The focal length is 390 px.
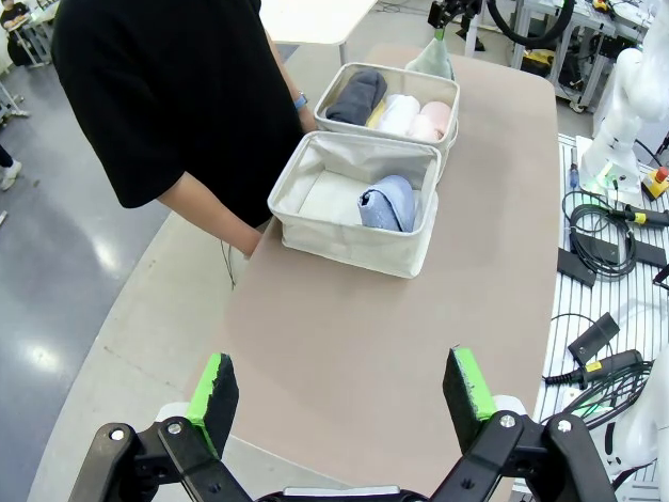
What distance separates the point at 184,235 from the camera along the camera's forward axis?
191.0 cm

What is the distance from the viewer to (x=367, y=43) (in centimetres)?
278.6

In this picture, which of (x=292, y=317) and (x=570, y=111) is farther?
(x=570, y=111)

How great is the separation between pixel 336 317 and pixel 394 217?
0.204 m

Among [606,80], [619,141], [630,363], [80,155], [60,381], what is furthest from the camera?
[80,155]

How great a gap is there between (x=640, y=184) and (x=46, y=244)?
3026 millimetres

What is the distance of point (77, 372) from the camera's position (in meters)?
1.565

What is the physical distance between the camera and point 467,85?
3.249 feet

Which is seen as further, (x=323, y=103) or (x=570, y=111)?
(x=570, y=111)

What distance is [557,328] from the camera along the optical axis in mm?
770

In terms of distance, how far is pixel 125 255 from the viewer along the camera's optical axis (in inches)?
74.41

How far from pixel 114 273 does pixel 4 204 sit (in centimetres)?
161.5

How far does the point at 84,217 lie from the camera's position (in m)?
2.078

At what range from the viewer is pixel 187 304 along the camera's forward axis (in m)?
1.701

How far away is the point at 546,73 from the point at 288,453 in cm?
270.1

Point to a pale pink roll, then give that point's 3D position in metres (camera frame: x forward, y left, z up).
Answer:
(434, 121), at (0.803, -0.221, 0.286)

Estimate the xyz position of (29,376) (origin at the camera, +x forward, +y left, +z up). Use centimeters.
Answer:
(155.9, 166.9, -68.0)

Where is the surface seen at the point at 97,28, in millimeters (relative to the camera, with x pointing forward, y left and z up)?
(424, 347, 329)
